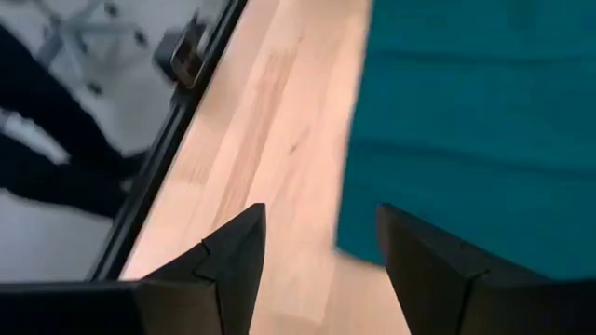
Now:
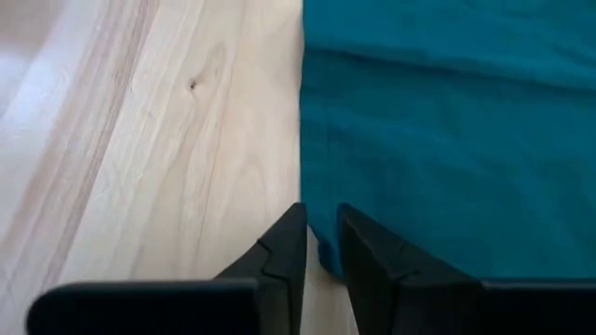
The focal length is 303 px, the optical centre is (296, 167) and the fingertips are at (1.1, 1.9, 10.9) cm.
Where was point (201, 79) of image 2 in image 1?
[295, 148]
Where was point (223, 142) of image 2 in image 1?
[304, 187]
